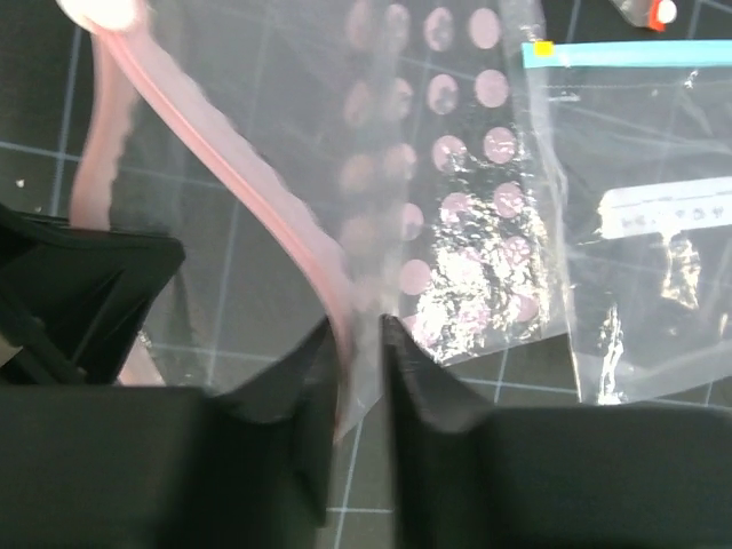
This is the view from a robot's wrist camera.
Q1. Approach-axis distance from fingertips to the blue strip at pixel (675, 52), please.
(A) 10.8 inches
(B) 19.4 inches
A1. A

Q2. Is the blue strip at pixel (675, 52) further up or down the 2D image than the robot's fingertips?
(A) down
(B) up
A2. B

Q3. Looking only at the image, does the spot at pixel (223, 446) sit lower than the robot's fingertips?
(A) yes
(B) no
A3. A

